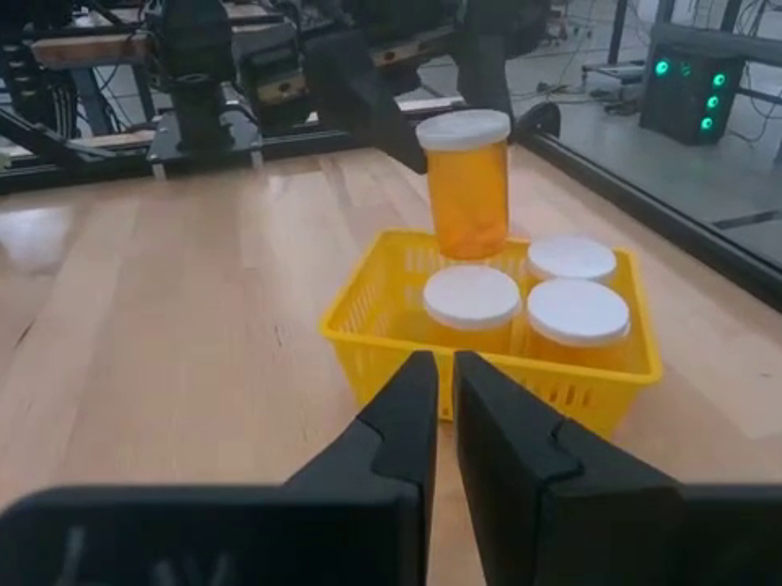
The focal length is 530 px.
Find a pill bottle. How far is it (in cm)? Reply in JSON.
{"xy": [463, 135], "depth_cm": 24.2}
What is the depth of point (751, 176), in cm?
283.0
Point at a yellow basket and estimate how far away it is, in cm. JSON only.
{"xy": [593, 401], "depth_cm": 23.0}
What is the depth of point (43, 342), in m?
0.341
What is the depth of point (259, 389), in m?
0.300
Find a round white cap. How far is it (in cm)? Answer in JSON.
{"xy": [575, 310], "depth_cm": 23.9}
